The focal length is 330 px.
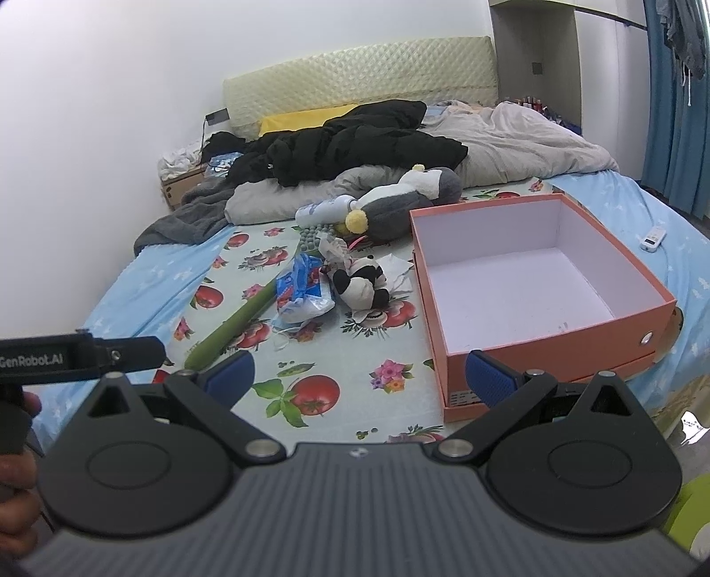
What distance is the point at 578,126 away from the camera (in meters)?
1.646

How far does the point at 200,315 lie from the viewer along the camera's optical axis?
0.596 metres

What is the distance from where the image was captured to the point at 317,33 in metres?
1.746

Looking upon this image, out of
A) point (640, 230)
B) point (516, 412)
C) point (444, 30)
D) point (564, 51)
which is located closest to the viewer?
point (516, 412)

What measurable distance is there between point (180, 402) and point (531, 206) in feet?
2.060

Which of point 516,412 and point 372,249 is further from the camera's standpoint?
point 372,249

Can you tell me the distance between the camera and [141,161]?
5.197ft

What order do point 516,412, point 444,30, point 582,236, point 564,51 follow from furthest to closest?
point 444,30 → point 564,51 → point 582,236 → point 516,412

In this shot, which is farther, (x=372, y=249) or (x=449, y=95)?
(x=449, y=95)

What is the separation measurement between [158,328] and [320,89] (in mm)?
1833

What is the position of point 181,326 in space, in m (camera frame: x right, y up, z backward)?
(-0.331, -0.098, -0.540)

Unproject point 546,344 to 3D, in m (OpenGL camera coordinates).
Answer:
(0.182, -0.070, -0.282)

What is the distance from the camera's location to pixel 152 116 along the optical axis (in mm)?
1633

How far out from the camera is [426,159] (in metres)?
0.814

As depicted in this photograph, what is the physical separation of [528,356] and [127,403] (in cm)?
32.4

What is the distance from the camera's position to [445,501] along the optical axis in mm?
42

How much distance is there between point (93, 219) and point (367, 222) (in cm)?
147.2

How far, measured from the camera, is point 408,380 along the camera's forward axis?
0.421 m

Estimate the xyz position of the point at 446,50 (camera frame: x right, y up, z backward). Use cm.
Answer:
(55.7, 145.2, -174.2)

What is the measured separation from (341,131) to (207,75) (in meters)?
1.649

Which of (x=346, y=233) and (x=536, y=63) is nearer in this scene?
(x=346, y=233)

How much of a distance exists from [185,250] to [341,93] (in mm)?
1533

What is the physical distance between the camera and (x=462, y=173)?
34.26 inches
